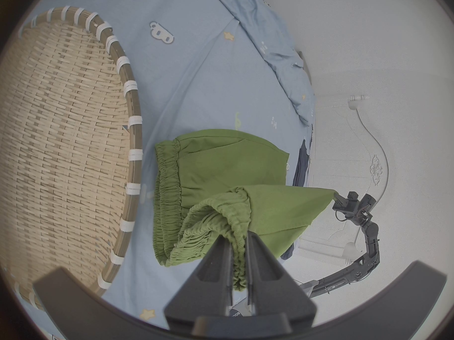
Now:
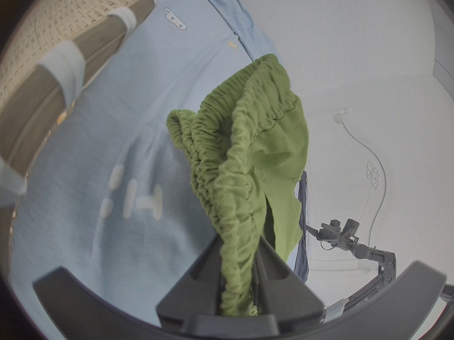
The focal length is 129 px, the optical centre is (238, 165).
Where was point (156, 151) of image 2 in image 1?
[157, 166]
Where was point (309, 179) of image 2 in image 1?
[311, 162]
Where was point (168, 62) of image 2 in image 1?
[157, 92]
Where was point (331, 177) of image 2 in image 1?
[334, 164]
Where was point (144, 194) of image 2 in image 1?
[152, 192]
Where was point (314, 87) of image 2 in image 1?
[333, 66]
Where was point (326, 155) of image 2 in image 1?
[333, 141]
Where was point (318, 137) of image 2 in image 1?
[328, 121]
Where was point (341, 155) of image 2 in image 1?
[348, 143]
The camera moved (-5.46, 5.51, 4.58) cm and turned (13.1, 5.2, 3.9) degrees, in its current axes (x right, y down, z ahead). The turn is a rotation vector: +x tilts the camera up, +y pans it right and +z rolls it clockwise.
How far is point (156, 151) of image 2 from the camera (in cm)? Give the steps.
Same point in image 1: (157, 166)
Lens distortion: too large to triangulate
Depth ≈ 9.4 cm
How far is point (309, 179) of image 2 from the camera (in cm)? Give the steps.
Same point in image 1: (311, 162)
Lens distortion: too large to triangulate
Depth ≈ 100.7 cm
